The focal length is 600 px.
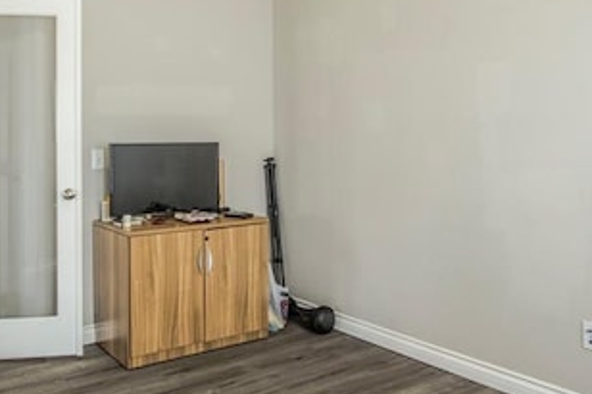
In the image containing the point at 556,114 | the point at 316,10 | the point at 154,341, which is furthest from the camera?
the point at 316,10

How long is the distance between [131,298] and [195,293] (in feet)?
1.28

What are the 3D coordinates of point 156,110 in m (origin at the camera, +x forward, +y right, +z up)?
(4.03, -0.97, 0.60)

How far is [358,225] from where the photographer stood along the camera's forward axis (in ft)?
13.0

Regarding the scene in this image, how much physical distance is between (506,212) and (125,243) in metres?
2.05

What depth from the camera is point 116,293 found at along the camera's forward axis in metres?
3.52

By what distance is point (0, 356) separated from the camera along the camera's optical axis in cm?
353

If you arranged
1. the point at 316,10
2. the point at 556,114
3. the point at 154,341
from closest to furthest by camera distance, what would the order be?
1. the point at 556,114
2. the point at 154,341
3. the point at 316,10

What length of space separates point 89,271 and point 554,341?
2691 mm

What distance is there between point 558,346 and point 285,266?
213 cm

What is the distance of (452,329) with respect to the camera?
343 centimetres

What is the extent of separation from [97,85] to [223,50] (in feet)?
3.29

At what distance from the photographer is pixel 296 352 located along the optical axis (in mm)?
3718

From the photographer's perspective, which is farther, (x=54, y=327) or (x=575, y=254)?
(x=54, y=327)

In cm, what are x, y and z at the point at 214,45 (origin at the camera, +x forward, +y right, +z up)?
(427, -61, 112)

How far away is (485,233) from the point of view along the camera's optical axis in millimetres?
3201

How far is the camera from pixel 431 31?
334 centimetres

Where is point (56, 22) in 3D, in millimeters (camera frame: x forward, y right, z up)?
(3471, -1460, 1066)

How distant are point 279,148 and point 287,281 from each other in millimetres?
1009

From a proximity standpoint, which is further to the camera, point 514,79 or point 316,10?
point 316,10

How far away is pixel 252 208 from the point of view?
15.0 ft

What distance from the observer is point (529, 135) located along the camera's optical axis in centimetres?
295
